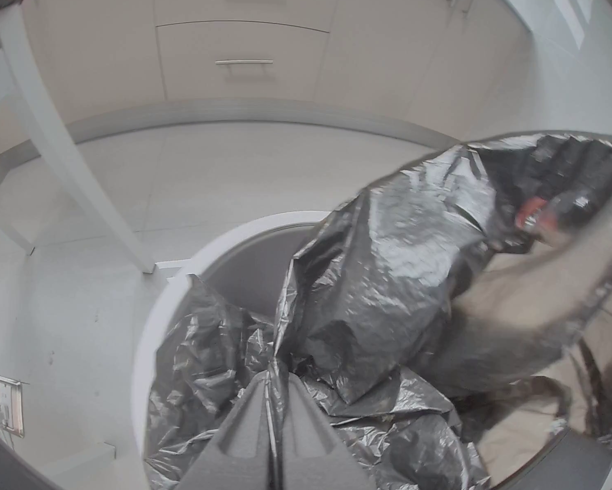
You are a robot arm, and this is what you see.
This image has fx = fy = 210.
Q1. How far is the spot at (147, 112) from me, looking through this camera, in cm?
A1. From the lens, the spot at (147, 112) is about 51 cm away.

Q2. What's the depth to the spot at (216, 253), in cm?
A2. From the lens, the spot at (216, 253) is about 12 cm away.

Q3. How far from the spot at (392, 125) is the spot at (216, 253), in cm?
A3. The straight-line distance between the spot at (216, 253) and the spot at (392, 125) is 97 cm.

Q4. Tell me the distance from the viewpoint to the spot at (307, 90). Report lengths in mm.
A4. Looking through the camera, the spot at (307, 90) is about 602 mm away.

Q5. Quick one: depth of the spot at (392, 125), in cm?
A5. From where the picture was taken, the spot at (392, 125) is about 83 cm away.

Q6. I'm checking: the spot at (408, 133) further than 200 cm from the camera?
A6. no

